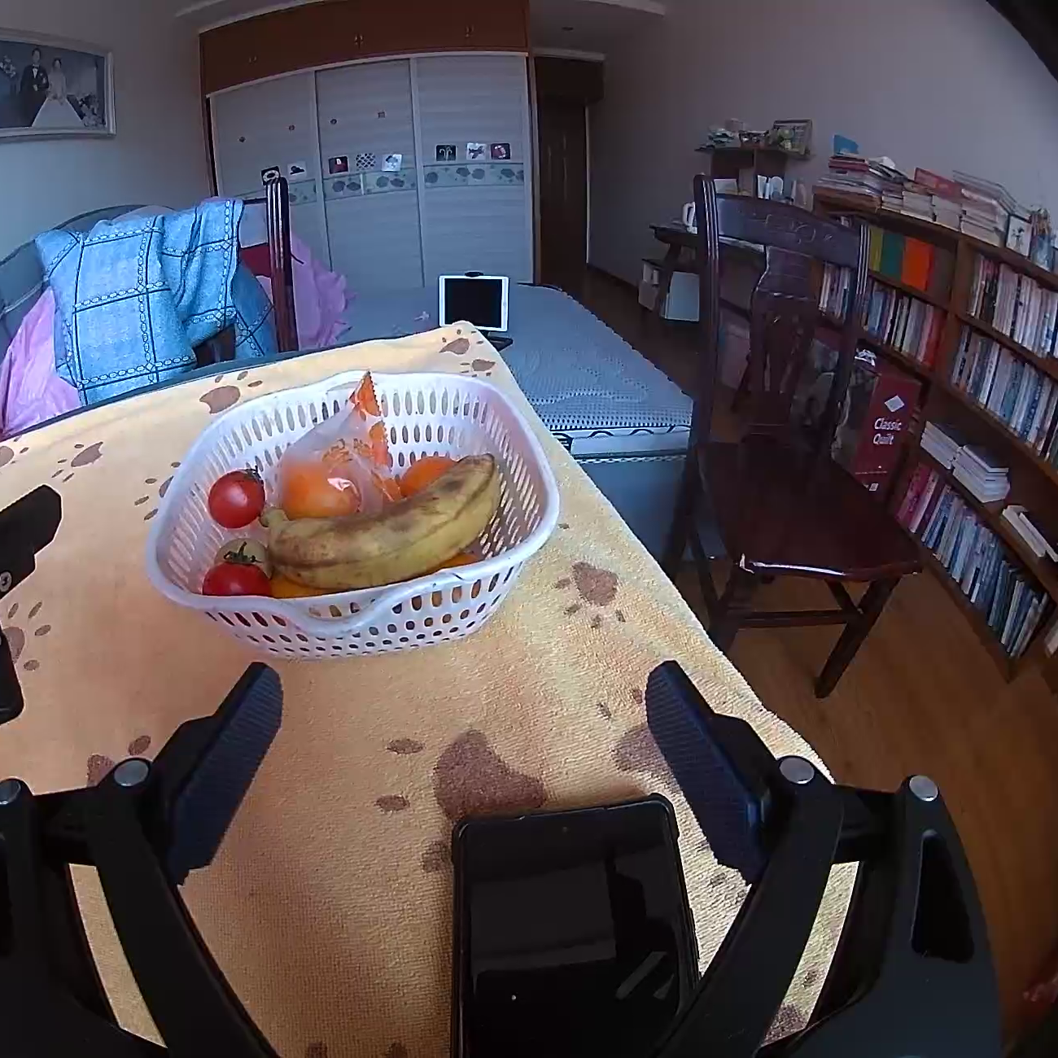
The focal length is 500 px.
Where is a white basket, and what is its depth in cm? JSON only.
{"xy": [453, 417], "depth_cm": 28.1}
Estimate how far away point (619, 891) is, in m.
0.12
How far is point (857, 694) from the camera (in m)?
0.85
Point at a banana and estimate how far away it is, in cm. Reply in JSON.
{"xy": [404, 541], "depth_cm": 18.7}
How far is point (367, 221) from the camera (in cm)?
309.4
